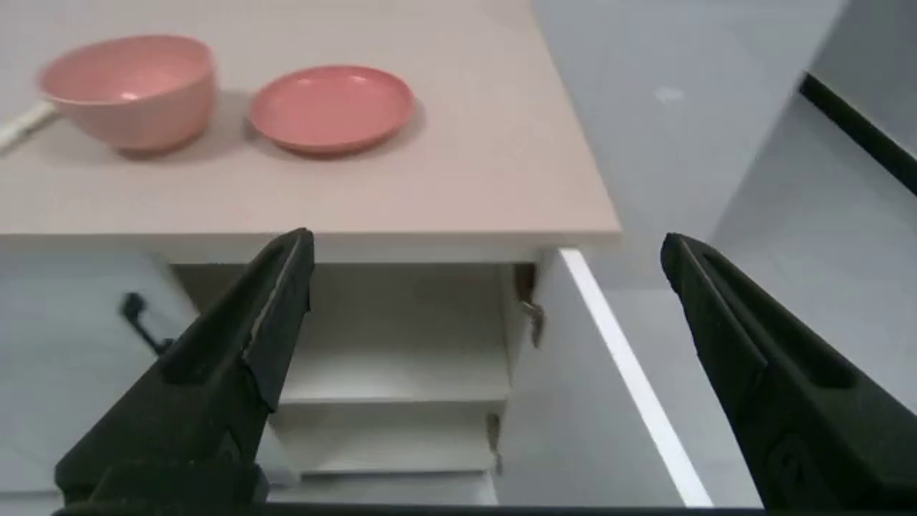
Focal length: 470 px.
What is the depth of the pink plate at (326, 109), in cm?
50.5
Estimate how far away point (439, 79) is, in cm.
61.9
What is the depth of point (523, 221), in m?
0.43
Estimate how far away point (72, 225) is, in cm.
39.9
